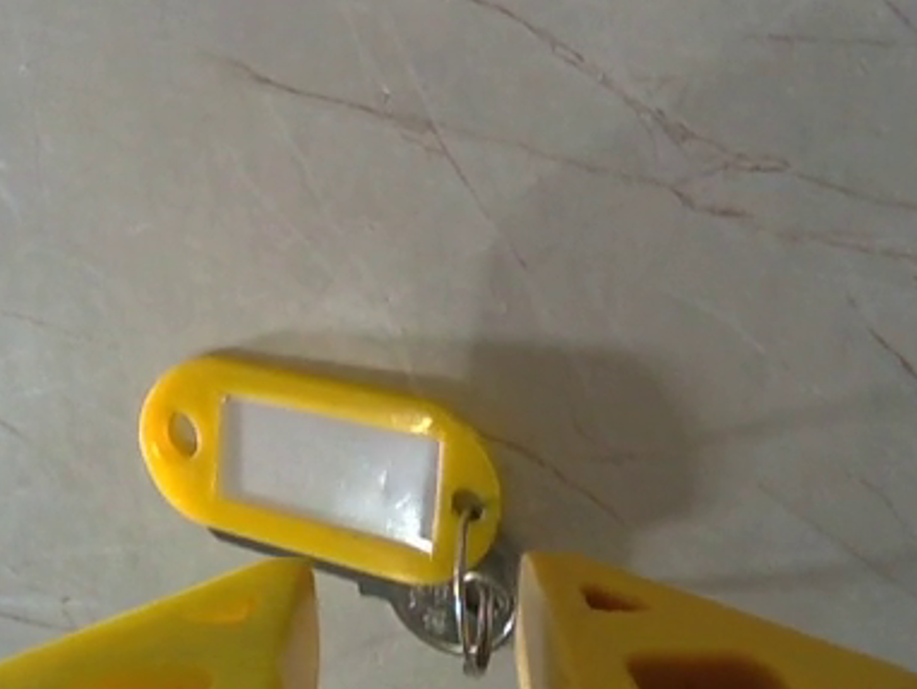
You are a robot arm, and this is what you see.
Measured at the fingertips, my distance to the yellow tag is 1.1 in.
